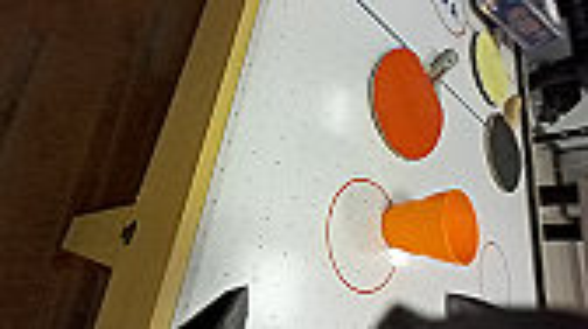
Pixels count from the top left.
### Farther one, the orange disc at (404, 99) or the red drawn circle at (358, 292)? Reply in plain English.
Looking at the orange disc at (404, 99) and the red drawn circle at (358, 292), the one further back is the orange disc.

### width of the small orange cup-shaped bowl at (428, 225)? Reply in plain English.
The estimated width of the small orange cup-shaped bowl at (428, 225) is 0.056m.

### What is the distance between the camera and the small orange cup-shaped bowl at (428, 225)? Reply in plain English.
Seen from the camera, the small orange cup-shaped bowl at (428, 225) lies at a depth of 0.319m.

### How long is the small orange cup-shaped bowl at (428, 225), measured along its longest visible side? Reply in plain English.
Lengthwise, the small orange cup-shaped bowl at (428, 225) comes in at around 0.105m.

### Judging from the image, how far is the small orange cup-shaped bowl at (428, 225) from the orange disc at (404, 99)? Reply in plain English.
The real-world distance between the small orange cup-shaped bowl at (428, 225) and the orange disc at (404, 99) is approximately 0.193m.

